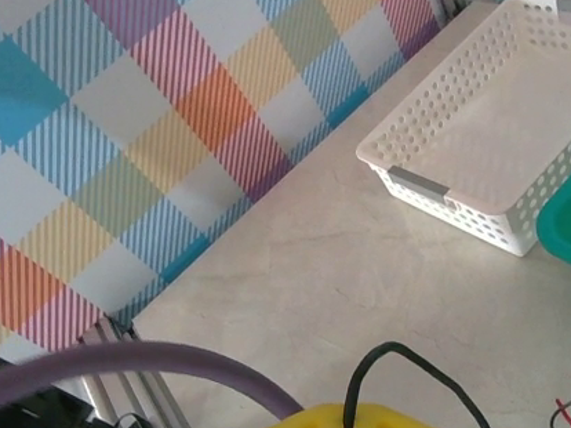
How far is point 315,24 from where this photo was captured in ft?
2.587

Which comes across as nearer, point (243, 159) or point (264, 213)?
point (264, 213)

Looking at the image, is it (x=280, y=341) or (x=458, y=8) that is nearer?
(x=280, y=341)

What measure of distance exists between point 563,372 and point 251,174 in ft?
1.740

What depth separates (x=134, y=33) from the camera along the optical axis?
673 mm

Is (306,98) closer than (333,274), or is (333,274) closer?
(333,274)

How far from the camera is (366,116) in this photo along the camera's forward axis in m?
0.776

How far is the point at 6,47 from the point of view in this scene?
61.5 cm

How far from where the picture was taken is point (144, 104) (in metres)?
0.708

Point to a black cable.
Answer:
(392, 347)

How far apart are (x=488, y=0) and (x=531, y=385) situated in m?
0.636

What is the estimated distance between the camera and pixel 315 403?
0.513 m

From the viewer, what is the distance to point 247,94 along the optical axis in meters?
0.775

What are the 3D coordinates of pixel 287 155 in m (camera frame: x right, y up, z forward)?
(0.005, 0.090, 0.845)

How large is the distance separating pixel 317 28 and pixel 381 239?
1.173 ft

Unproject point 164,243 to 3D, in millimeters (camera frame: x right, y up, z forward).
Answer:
(-171, -43, 795)

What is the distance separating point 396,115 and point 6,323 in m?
0.555

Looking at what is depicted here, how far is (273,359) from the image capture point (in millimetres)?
574
